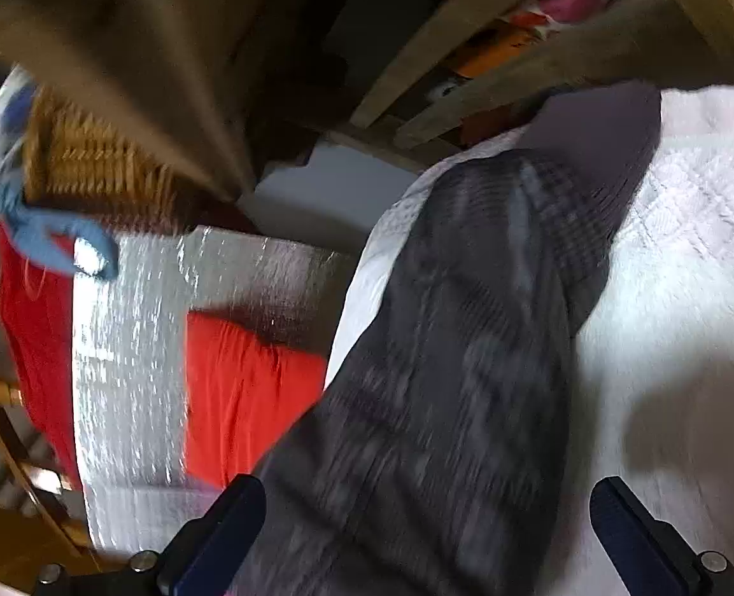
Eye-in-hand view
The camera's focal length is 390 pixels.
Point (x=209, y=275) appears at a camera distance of 81.8 cm.
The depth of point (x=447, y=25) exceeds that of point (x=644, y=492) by 27.5 cm.
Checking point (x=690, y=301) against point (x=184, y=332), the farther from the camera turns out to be point (x=184, y=332).
